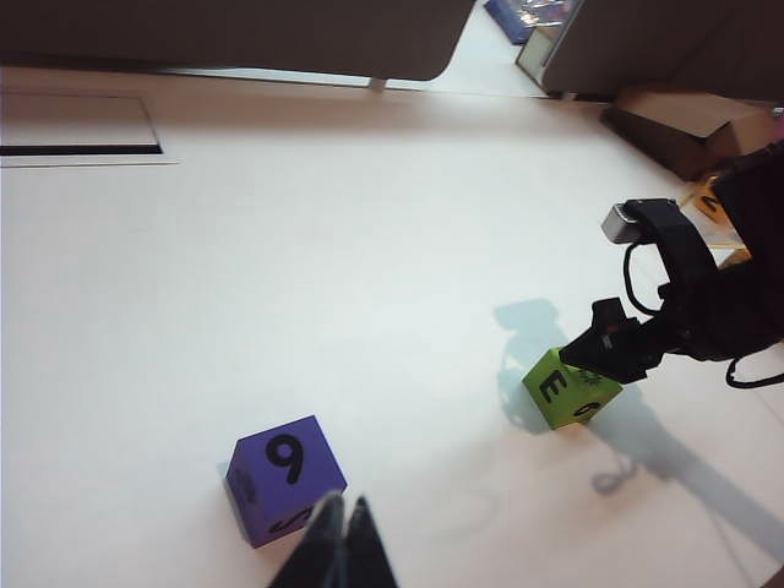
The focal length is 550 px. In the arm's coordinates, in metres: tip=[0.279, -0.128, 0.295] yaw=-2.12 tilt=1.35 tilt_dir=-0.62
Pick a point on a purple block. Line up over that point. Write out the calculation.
Purple block: pixel (283, 479)
Spot straight below the gripper: below the image
Offset right in the image ≈ 0.004 m
Offset up in the image ≈ 0.122 m
Image right, in the arm's axes = (cos(yaw), sin(yaw)) = (cos(-2.12), sin(-2.12)) = (-0.522, -0.853)
Image up, in the arm's axes = (-sin(yaw), cos(yaw)) = (0.853, -0.522)
Move = offset right × image right + offset up × image up = 0.004 × (-0.522, -0.853) + 0.122 × (0.853, -0.522) = (0.102, -0.067) m
Target = tip + move = (0.279, -0.128) + (0.102, -0.067) = (0.381, -0.195) m
Length of the move = √(0.102² + (-0.067)²) = 0.122 m
Lined up before moving (within 0.02 m)? 0.122 ≥ 0.02, so no
